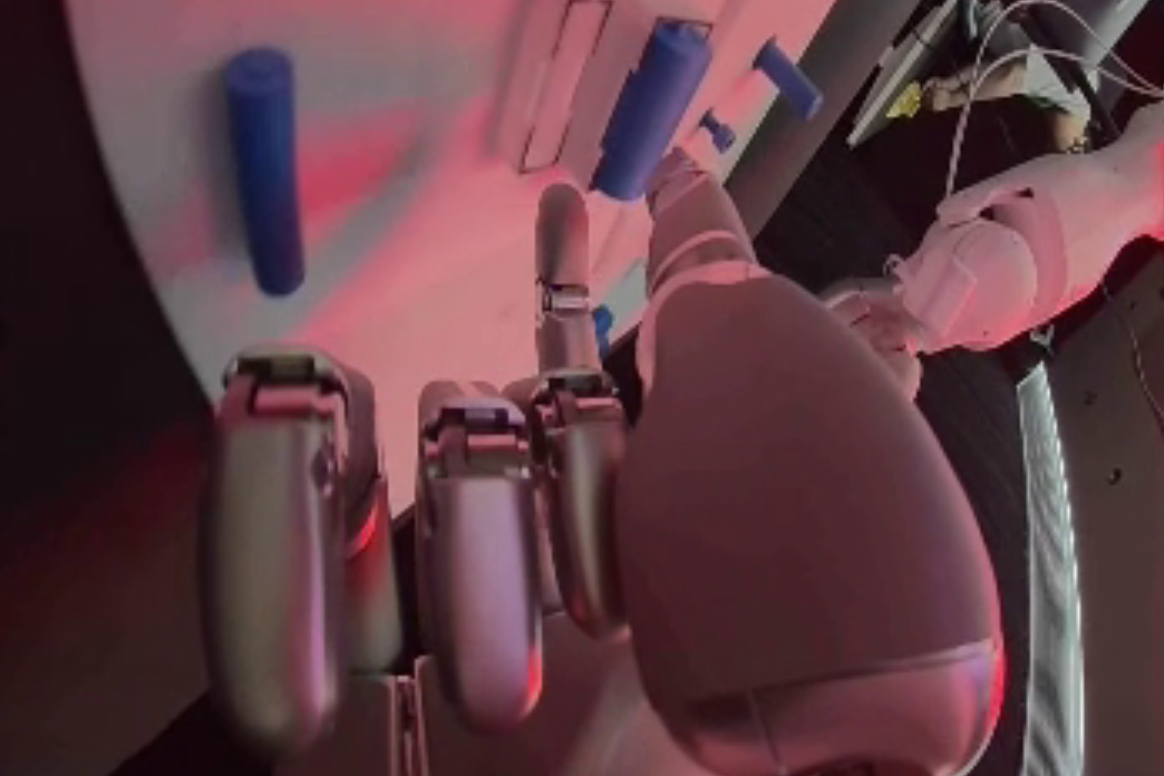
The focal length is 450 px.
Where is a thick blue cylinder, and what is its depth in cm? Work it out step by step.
Pixel: (640, 128)
Edge pixels: (619, 96), (677, 123)
Size in pixels = √((677 - 619)² + (123 - 96)²) = 64 px
True size ≈ 2.2 cm
Depth = focal length · true size / size in pixels = 450 · 2.2 / 64 = 15.5 cm
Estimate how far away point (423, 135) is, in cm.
11.6
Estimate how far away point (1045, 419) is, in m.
2.230
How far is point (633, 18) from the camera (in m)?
0.126
